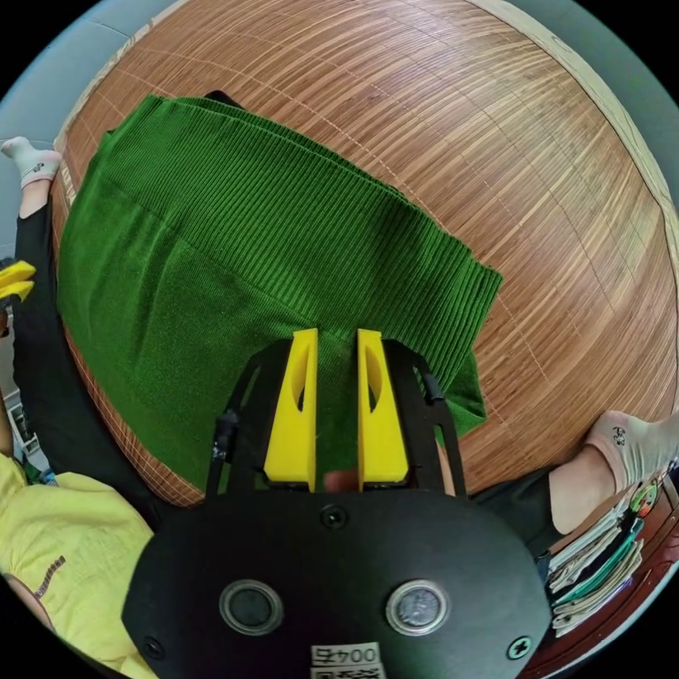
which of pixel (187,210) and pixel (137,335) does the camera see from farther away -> pixel (137,335)
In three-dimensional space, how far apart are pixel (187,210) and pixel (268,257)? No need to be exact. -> roughly 8 centimeters
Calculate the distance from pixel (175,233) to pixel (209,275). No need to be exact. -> roughly 5 centimeters
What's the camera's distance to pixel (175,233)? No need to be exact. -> roughly 15 centimeters
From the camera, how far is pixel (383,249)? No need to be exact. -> roughly 14 centimeters
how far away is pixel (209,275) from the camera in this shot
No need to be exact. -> roughly 15 centimeters
